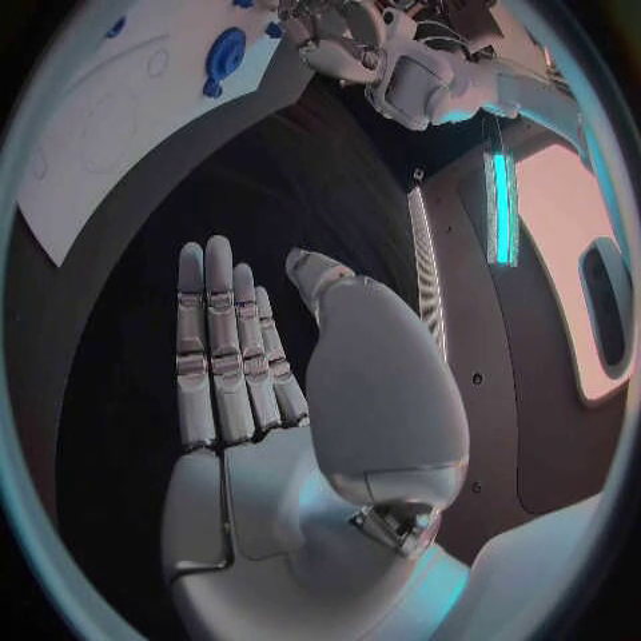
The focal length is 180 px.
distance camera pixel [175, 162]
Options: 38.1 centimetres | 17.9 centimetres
17.9 centimetres

